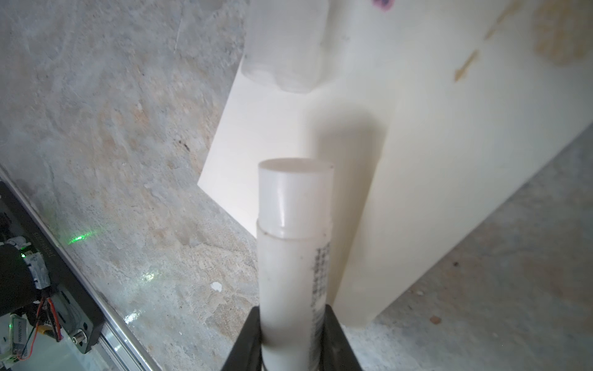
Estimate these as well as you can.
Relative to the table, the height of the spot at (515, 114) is 0.00 m.
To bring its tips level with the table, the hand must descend 0.02 m.
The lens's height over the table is 0.09 m.
